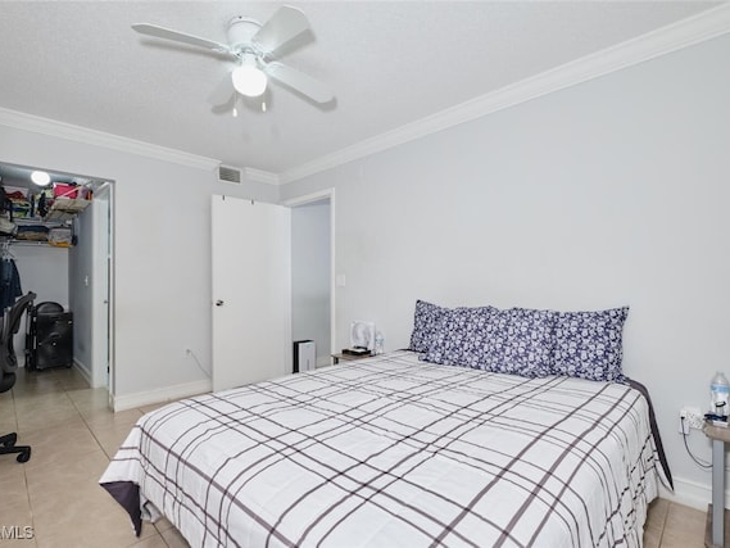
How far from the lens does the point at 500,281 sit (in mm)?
2552

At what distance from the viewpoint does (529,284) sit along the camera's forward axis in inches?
95.4

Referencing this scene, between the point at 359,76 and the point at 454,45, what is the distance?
603 millimetres

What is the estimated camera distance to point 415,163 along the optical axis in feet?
10.1

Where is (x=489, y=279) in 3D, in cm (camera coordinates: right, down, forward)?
(89, 4, 261)

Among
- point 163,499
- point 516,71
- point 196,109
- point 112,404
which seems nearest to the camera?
point 163,499

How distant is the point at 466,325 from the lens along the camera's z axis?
2402 mm

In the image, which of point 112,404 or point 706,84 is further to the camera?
point 112,404

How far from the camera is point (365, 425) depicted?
1335mm

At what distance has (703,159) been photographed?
1861 mm

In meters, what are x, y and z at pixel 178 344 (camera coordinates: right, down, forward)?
(-1.93, 0.73, 3.69)

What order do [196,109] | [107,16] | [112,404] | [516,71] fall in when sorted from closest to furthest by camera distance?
[107,16] → [516,71] → [196,109] → [112,404]

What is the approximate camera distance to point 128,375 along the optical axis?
11.0ft

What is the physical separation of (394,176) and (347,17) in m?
1.56

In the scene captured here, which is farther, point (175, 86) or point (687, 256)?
point (175, 86)

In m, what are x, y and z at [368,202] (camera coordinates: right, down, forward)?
(0.03, -0.69, 3.46)

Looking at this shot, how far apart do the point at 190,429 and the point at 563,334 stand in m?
1.96

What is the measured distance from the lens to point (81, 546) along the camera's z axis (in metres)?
1.61

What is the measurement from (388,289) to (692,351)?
204cm

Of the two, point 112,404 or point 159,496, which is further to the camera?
point 112,404

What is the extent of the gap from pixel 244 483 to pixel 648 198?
2354mm

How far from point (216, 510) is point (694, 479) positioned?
92.0 inches

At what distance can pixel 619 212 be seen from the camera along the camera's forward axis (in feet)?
6.87
